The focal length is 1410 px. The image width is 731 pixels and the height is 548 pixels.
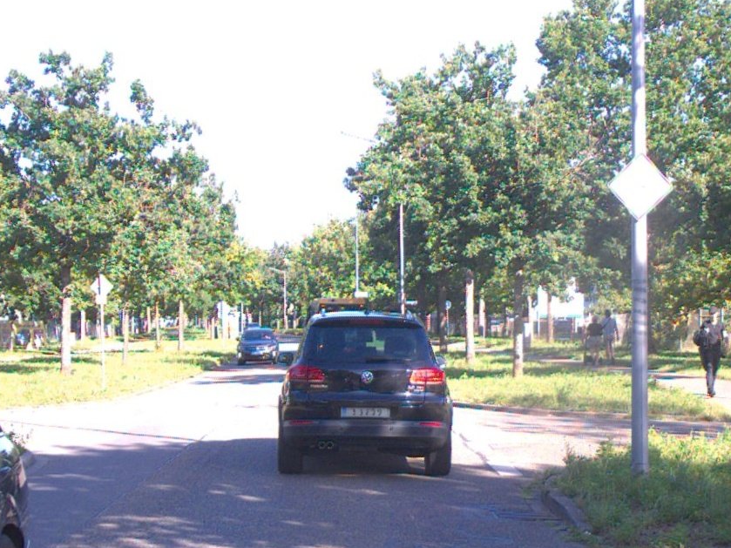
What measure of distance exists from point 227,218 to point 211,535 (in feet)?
225

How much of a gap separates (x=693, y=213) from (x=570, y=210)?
10.4 m

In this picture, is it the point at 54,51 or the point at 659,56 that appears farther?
the point at 659,56

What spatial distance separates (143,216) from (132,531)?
115 feet

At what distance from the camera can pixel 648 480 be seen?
38.3 feet

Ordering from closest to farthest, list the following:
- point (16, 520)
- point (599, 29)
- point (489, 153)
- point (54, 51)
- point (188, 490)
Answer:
1. point (16, 520)
2. point (188, 490)
3. point (489, 153)
4. point (54, 51)
5. point (599, 29)

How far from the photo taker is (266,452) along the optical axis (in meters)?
17.3

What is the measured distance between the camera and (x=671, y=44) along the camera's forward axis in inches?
2046

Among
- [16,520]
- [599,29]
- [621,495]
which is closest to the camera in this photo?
[16,520]

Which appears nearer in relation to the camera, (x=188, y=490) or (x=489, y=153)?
(x=188, y=490)

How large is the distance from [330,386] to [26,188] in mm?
29481

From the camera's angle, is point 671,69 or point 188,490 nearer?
point 188,490

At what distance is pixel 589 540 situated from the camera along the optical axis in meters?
10.4

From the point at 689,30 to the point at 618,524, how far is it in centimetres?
4491

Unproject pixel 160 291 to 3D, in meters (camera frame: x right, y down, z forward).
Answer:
(-9.46, 0.76, 65.31)

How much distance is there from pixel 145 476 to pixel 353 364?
2522 mm

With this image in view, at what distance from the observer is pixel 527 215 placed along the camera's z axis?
3497cm

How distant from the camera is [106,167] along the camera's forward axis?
44104mm

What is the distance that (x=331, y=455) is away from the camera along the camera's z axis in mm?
14357

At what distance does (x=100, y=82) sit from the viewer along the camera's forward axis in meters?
41.2

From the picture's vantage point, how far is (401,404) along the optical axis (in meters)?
13.8

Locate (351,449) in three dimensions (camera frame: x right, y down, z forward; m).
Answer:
(-0.14, 1.69, 14.10)

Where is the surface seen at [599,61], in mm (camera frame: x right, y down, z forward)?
(8666, -7484, 52216)
